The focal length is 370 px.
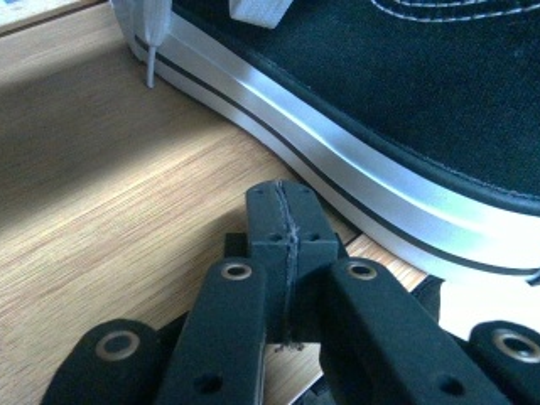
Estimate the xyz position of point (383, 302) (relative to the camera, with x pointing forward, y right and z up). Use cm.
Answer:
(6.3, 1.9, -1.7)

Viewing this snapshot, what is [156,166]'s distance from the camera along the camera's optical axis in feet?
0.416

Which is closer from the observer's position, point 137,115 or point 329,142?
point 329,142

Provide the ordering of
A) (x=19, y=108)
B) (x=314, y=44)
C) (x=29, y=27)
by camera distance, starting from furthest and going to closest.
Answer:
(x=29, y=27) > (x=19, y=108) > (x=314, y=44)

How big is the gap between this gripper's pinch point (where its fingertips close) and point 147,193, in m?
0.044

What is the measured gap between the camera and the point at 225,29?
0.118 meters

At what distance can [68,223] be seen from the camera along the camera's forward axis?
0.366 feet

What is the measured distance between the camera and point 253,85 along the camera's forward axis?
4.51 inches

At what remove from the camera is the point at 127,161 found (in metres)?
0.128

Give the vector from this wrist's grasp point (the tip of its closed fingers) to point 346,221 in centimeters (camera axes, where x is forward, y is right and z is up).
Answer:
(0.2, 2.2, 0.2)

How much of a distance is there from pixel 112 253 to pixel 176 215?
0.074ft

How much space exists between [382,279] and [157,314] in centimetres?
6.0

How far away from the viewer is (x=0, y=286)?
9.9 centimetres

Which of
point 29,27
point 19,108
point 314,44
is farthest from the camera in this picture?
point 29,27

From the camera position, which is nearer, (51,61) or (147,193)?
(147,193)

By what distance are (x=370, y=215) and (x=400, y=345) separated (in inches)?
2.17

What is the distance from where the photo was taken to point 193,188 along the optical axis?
0.401 feet

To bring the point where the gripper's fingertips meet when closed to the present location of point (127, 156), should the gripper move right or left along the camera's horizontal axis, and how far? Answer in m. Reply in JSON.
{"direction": "left", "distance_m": 0.053}

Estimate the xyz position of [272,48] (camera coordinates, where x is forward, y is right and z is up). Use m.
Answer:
(0.110, 0.001, 0.046)

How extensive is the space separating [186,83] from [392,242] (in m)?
0.095

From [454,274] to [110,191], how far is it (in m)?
0.107

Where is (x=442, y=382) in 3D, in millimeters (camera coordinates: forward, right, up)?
(49, 22, -23)

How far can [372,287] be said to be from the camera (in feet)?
0.220

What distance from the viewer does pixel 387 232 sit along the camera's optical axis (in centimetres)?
10.5

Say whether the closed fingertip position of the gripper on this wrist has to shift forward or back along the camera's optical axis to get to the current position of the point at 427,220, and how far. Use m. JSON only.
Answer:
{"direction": "back", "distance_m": 0.021}

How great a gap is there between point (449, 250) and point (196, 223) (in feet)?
0.234

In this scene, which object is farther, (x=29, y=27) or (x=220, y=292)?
(x=29, y=27)
